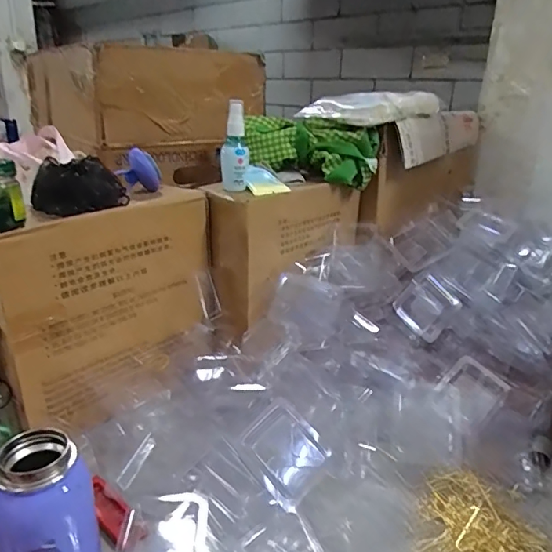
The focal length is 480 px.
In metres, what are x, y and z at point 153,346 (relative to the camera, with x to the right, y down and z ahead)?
(-0.168, 0.097, 0.661)

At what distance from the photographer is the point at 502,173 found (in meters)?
1.025

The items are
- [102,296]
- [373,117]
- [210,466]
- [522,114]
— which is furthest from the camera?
[522,114]

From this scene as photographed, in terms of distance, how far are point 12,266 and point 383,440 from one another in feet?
1.469

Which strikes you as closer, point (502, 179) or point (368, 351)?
point (368, 351)

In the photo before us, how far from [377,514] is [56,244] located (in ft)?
1.444

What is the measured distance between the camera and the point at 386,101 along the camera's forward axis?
2.377ft

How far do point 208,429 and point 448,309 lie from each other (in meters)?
0.383

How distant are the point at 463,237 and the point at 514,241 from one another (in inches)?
4.35

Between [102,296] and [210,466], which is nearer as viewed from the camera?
[210,466]

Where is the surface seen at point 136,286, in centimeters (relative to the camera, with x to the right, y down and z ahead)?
(-17.9, 1.4, 61.5)

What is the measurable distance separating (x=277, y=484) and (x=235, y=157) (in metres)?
0.415

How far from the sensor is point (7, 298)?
505mm

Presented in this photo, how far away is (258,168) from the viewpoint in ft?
2.391

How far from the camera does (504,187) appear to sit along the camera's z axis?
102.6 cm

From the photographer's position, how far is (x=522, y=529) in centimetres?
45.7

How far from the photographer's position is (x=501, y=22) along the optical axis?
0.951 m

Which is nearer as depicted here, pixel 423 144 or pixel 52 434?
pixel 52 434

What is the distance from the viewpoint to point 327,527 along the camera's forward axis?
1.548 feet

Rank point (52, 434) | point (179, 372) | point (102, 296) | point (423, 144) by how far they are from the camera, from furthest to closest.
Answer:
1. point (423, 144)
2. point (179, 372)
3. point (102, 296)
4. point (52, 434)

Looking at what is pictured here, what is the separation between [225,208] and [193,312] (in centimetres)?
15.4

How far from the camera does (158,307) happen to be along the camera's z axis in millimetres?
651

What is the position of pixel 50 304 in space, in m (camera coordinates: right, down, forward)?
(-0.253, 0.032, 0.540)
